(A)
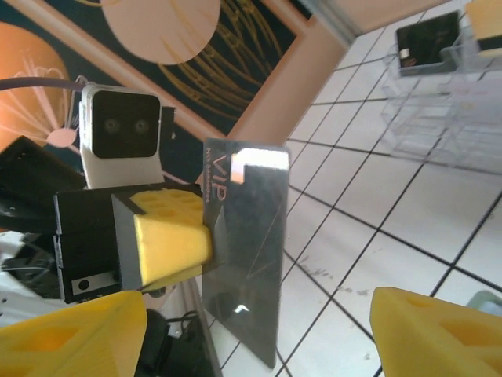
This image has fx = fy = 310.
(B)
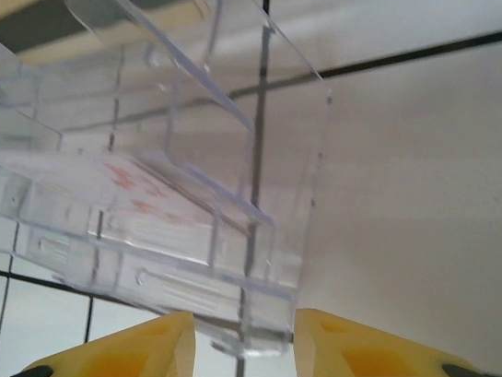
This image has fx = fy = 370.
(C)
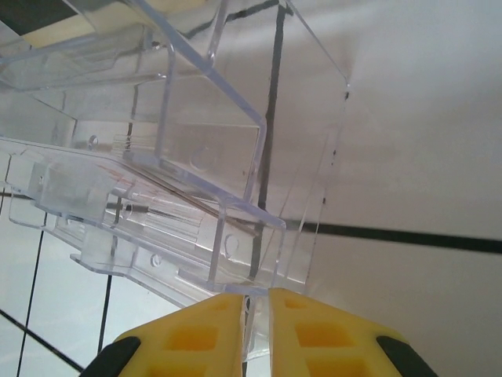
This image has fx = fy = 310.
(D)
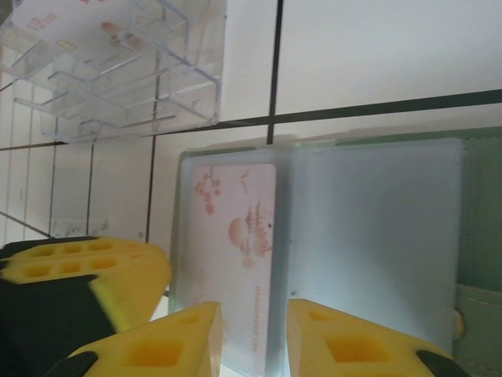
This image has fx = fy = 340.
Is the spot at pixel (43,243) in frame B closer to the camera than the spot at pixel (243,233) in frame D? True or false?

False.

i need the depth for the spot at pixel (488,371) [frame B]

100 mm.

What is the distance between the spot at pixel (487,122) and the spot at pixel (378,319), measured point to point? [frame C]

67 mm.

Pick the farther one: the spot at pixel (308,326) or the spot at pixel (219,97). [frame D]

The spot at pixel (219,97).

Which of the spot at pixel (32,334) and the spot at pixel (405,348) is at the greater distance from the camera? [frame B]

The spot at pixel (32,334).

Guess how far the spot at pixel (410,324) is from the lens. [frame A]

71 mm.

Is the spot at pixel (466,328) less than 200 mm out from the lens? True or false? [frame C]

True.

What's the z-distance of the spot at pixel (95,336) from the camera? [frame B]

187 mm.

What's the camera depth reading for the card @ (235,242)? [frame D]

155 mm.

